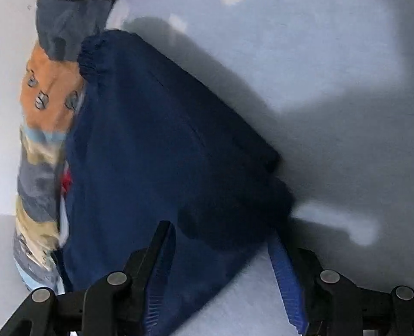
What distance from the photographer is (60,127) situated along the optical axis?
497mm

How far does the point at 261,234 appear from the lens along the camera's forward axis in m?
0.113

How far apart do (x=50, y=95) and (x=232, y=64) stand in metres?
0.441

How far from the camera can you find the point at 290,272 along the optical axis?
0.265 ft

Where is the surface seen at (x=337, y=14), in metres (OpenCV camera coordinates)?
(0.053, -0.062, 0.084)

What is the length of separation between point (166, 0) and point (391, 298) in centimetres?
25.8

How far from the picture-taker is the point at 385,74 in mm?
72

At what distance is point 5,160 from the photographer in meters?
0.987

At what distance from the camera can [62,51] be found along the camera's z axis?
0.379m

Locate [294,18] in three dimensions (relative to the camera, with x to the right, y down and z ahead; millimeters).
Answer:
(39, -68, 101)

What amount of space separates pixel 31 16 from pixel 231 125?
0.997 m

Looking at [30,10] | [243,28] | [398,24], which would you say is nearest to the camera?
[398,24]

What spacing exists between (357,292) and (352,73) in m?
0.076

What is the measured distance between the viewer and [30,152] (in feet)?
1.672

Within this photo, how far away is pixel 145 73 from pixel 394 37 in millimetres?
159

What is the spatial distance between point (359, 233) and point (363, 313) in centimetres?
3.1

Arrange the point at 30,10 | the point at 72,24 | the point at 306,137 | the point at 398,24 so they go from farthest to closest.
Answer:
1. the point at 30,10
2. the point at 72,24
3. the point at 306,137
4. the point at 398,24

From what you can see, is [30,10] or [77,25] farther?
[30,10]

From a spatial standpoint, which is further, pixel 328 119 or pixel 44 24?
pixel 44 24

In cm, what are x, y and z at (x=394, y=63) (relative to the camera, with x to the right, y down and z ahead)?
(6.4, -3.6, 6.9)

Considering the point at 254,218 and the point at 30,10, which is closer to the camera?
the point at 254,218

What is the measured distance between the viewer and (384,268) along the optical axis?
0.237 feet

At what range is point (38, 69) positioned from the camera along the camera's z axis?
1.355 feet
